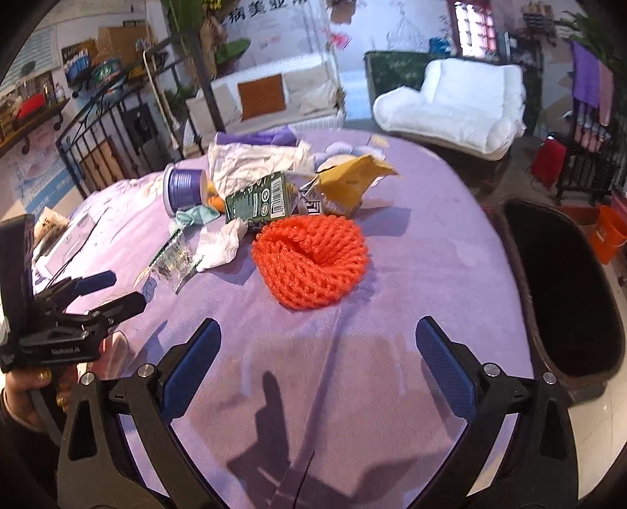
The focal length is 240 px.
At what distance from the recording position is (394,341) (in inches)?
5.79

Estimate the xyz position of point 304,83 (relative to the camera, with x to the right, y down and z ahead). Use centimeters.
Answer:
(-10.4, -125.2, 146.3)

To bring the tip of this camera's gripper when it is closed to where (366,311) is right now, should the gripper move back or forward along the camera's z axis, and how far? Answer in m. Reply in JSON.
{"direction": "forward", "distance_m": 0.038}

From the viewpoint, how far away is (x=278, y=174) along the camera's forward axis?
0.639 ft

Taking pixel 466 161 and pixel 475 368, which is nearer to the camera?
pixel 475 368

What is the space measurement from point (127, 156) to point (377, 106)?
4.487 feet

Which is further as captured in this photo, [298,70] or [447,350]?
[298,70]

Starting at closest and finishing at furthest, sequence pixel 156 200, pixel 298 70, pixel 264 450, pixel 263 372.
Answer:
pixel 264 450 < pixel 263 372 < pixel 156 200 < pixel 298 70

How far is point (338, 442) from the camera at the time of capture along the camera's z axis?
0.106 m

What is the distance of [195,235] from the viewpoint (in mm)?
305

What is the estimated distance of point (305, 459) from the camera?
9.9cm

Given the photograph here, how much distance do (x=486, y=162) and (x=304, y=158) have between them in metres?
1.229

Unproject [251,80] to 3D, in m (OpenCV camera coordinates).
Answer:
(-0.519, -1.344, 1.469)

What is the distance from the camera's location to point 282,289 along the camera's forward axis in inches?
6.68

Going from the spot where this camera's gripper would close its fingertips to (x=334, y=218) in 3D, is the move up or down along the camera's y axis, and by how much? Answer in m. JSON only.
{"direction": "up", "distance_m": 0.064}

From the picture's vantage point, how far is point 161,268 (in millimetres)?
248

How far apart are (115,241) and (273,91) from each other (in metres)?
1.665

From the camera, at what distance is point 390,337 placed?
15.0 cm

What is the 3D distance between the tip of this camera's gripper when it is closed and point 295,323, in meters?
0.047

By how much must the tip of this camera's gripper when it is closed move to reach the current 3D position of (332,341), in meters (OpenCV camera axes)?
(0.008, 0.022, 0.024)

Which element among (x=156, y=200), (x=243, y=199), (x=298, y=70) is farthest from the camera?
(x=298, y=70)

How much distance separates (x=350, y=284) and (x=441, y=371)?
0.319ft

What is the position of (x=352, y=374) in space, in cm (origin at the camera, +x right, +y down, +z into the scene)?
(2.1, 7.6, 13.6)

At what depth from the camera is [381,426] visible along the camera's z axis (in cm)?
10.9

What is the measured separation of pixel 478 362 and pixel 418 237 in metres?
0.163

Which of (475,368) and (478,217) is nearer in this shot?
(475,368)

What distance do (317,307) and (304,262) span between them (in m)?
0.034
